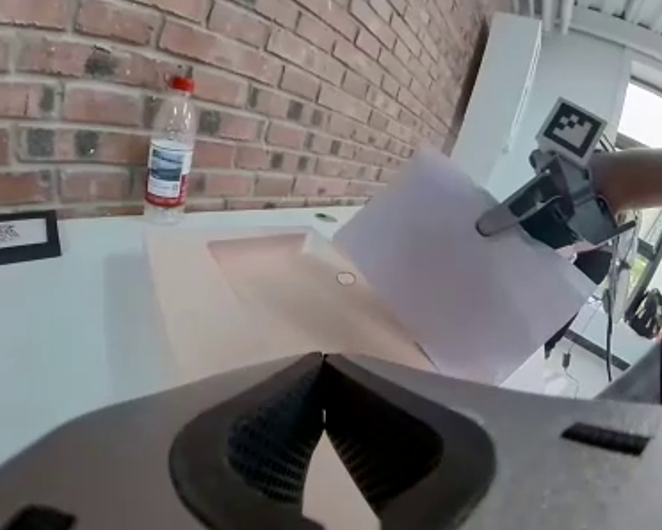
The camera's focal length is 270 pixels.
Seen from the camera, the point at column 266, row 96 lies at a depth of 45 centimeters.
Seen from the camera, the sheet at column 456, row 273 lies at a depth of 32 centimeters.
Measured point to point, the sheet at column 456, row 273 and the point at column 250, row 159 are 43 centimeters apart.
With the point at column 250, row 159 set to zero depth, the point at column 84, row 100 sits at -27 centimeters.
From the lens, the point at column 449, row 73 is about 101 centimeters away.
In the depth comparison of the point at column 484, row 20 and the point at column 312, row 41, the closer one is the point at column 312, row 41.
